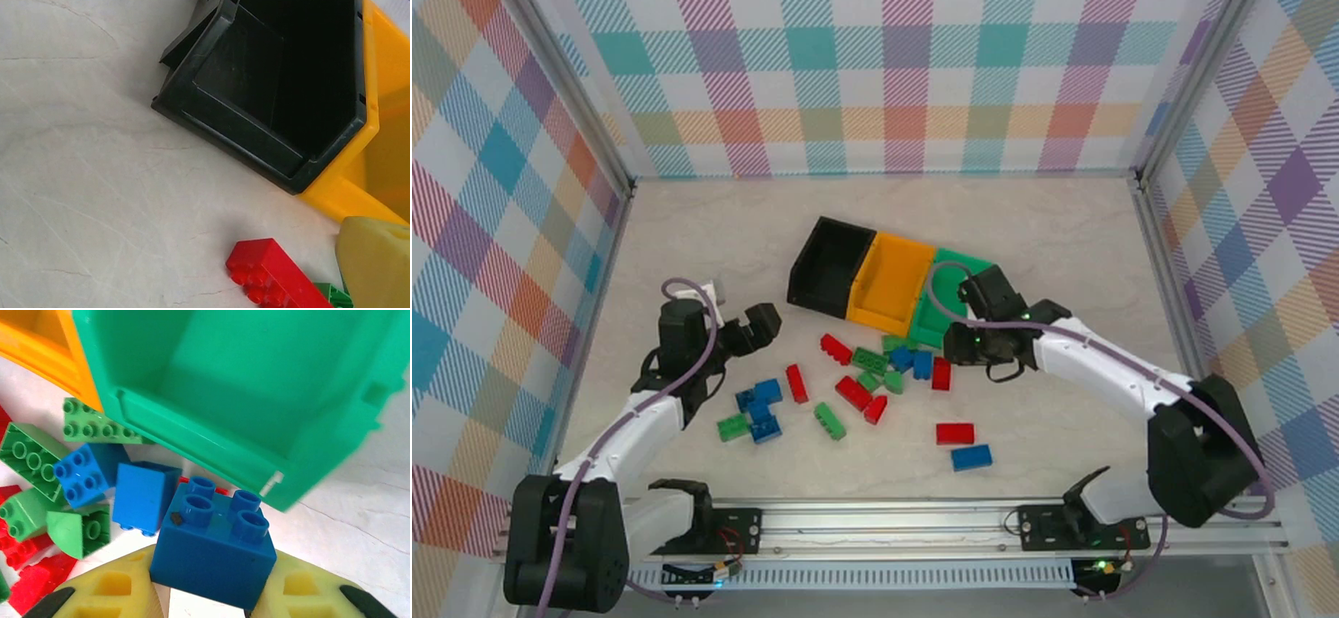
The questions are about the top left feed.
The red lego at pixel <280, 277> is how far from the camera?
About 202 mm.
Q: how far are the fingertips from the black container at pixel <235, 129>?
About 136 mm.
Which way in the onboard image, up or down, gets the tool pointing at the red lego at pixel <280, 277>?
Down.
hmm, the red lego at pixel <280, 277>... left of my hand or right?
Right.
